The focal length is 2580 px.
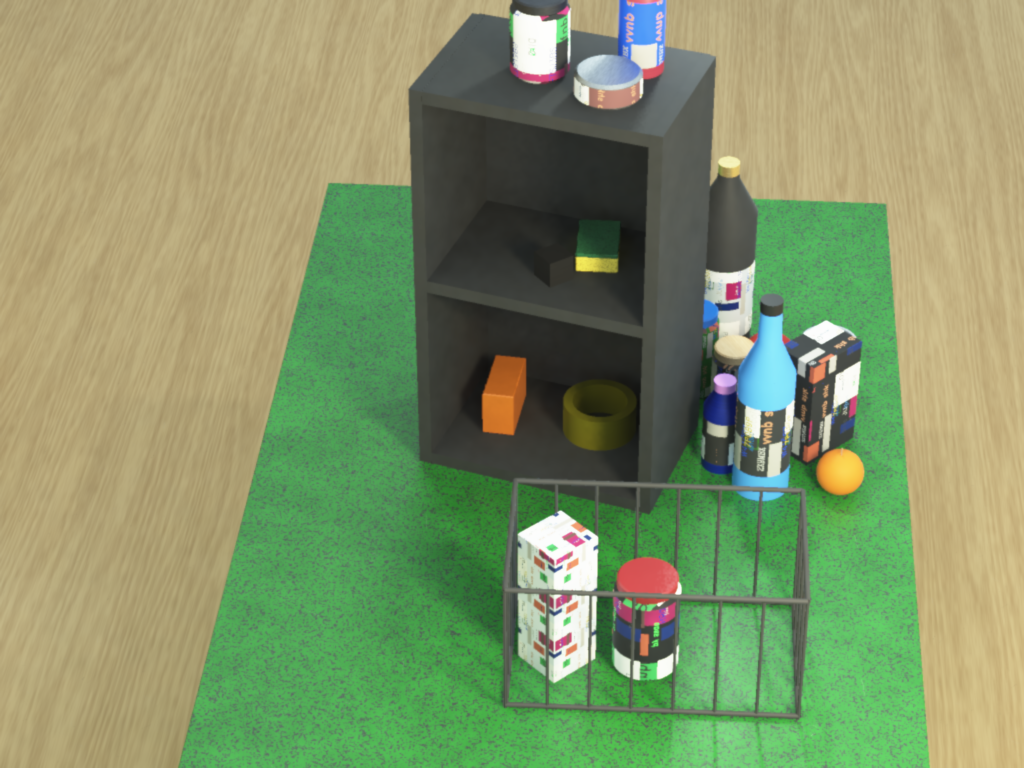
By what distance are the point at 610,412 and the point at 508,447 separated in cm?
16.2

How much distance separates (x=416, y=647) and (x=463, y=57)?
749mm

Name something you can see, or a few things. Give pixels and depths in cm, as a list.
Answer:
- bottle (719,426): 347.3 cm
- box (556,567): 307.5 cm

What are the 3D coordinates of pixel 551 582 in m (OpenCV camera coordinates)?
(0.047, 0.238, 3.092)

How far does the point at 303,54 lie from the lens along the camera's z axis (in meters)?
5.77

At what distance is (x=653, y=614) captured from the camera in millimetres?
3114

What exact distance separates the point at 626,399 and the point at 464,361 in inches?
9.13

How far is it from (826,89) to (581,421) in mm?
2309

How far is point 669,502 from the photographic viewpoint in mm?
3471

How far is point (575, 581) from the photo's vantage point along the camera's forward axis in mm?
3114

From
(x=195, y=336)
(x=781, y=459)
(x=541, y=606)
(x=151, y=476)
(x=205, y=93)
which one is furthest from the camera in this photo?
(x=205, y=93)

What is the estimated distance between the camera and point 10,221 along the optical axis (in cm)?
520.9

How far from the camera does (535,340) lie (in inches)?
143.11

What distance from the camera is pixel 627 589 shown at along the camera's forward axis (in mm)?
3111

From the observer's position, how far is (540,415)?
3.60 meters

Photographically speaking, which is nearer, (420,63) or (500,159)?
(500,159)

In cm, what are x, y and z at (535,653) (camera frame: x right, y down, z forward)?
(2.9, 33.3, 318.7)

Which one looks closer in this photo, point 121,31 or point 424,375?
point 424,375
